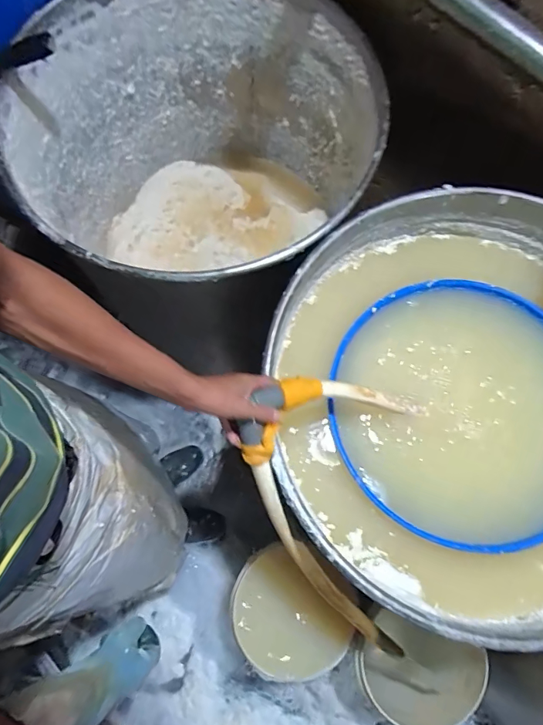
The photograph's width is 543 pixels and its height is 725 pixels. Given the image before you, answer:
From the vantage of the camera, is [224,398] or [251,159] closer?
[224,398]

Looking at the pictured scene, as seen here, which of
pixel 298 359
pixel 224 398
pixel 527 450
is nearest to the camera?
pixel 224 398

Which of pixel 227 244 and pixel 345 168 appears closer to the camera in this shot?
pixel 345 168

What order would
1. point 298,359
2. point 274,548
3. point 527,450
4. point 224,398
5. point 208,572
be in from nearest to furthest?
1. point 224,398
2. point 527,450
3. point 274,548
4. point 298,359
5. point 208,572

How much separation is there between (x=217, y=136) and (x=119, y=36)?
42.2 cm

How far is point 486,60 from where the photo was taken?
0.89 m

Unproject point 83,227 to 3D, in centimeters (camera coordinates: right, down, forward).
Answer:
(-53.2, -37.9, 128.3)

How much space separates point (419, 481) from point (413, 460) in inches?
1.66

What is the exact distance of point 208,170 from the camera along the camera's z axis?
5.069 feet

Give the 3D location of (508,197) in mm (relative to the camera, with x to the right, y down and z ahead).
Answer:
(468, -320, 851)

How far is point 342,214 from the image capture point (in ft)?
2.70

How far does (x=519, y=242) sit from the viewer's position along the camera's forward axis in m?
0.93

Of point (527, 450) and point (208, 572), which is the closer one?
point (527, 450)

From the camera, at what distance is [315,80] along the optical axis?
117.8cm

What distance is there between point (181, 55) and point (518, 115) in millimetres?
878

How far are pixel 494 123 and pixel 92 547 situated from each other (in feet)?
4.02

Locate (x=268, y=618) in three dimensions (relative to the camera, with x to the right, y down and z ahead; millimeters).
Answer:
(-5, 625, 998)

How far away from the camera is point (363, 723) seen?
117.8 centimetres

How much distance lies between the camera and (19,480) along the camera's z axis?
372 mm

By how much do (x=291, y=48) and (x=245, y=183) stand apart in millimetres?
446

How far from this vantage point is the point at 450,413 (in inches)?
32.53

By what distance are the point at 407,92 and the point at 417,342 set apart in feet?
2.51

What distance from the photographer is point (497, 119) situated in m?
1.03
